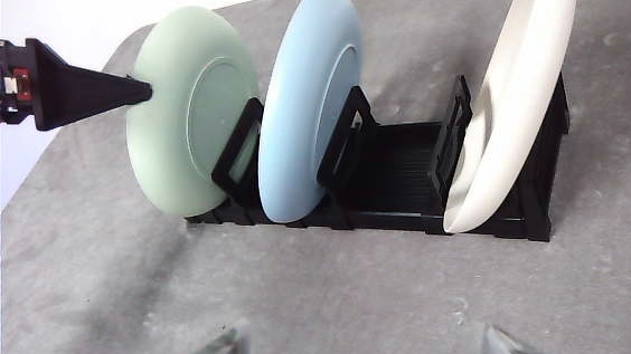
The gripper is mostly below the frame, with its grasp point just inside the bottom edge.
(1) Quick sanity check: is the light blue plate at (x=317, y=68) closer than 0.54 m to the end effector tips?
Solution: yes
